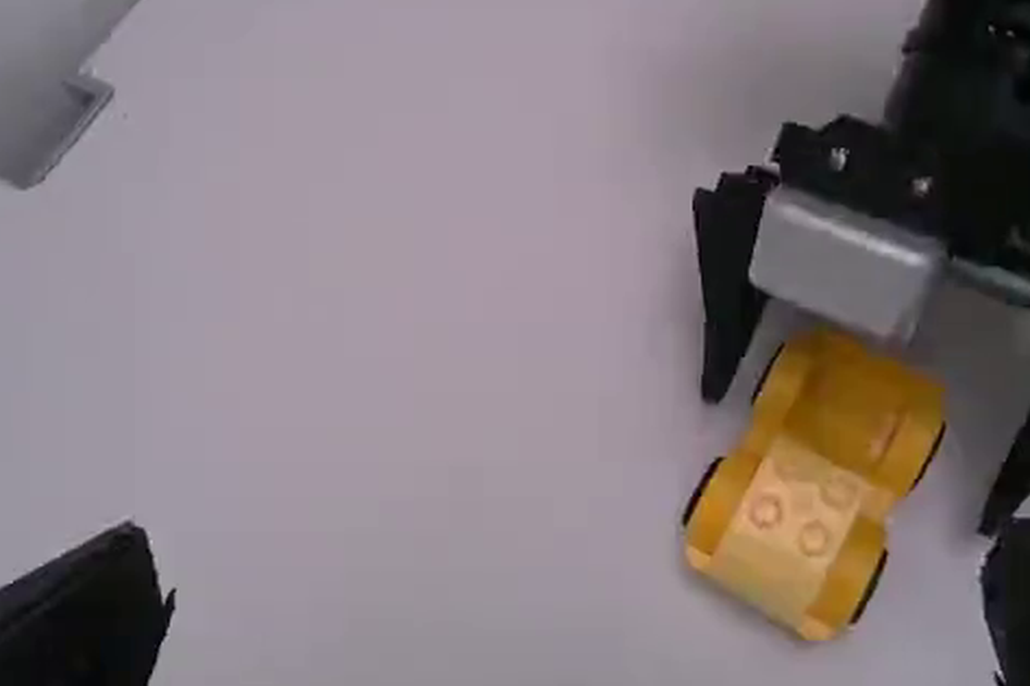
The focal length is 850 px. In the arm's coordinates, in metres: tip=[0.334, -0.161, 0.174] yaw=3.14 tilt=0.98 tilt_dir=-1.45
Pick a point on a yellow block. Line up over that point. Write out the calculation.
Yellow block: pixel (787, 512)
Spot straight below the gripper: (699, 679)
Error right in the picture ≈ 0.033 m
Error up in the picture ≈ 0.043 m
Picture right, in the arm's axes = (cos(yaw), sin(yaw)) = (cos(3.14), sin(3.14)) = (-1.000, 0.002)
Picture up, in the arm's axes = (-sin(yaw), cos(yaw)) = (-0.002, -1.000)
Move = error right * picture right + error up * picture up = 0.033 * (-1.000, 0.002) + 0.043 * (-0.002, -1.000) = (-0.033, -0.043) m
Goal = tip + move = (0.334, -0.161) + (-0.033, -0.043) = (0.301, -0.204) m
Distance to move = sqrt((-0.033)^2 + (-0.043)^2) = 0.054 m
Already lined up (within 0.02 m)? 0.054 >= 0.02, so no
